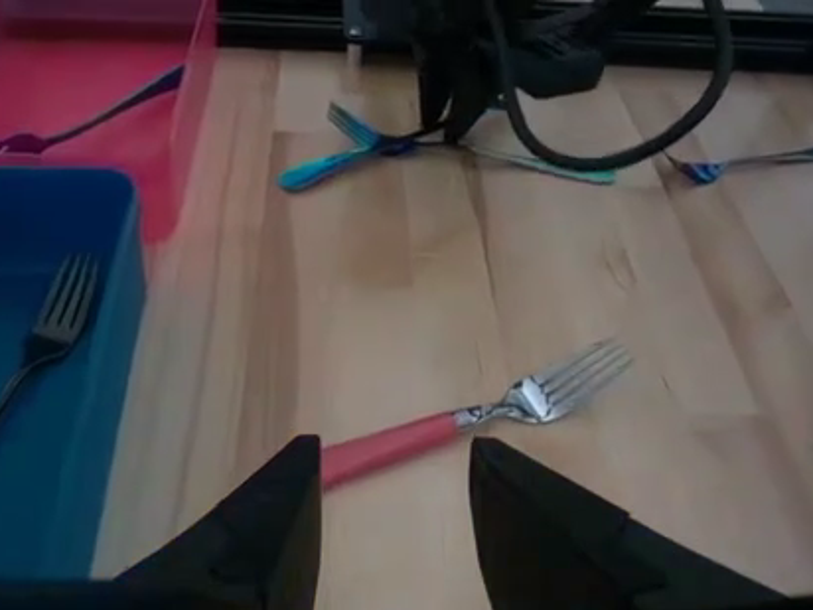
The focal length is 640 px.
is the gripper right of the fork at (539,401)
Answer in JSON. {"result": false}
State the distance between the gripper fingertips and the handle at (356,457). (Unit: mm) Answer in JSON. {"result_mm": 192}
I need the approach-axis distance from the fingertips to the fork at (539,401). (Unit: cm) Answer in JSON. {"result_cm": 20.5}
